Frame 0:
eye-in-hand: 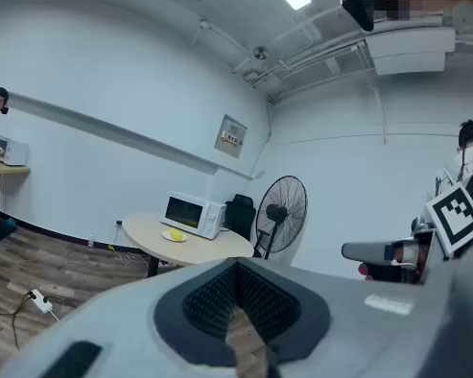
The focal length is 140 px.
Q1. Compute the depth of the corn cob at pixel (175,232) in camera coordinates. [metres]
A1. 0.82

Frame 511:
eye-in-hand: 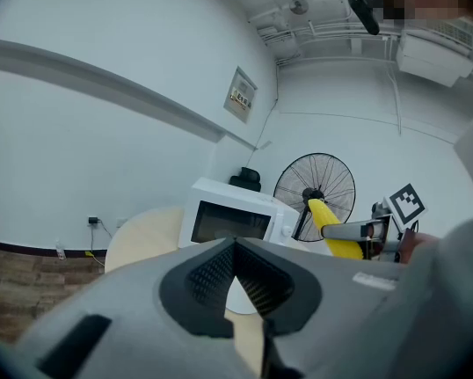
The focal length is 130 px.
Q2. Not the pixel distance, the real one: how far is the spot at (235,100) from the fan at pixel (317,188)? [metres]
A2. 1.25

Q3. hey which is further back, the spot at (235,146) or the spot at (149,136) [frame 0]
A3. spot at (235,146)

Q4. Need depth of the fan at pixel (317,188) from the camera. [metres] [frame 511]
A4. 1.09

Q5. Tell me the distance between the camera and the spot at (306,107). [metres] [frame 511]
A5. 1.54

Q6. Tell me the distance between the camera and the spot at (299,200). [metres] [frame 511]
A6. 1.14

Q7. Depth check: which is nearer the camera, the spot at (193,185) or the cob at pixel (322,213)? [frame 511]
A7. cob at pixel (322,213)

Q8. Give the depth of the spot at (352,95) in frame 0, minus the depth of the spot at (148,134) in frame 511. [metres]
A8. 0.55

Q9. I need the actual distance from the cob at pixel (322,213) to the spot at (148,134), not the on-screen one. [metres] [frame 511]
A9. 1.23

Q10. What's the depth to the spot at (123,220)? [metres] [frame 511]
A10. 0.94

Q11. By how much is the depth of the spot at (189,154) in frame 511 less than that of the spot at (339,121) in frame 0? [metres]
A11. 0.33

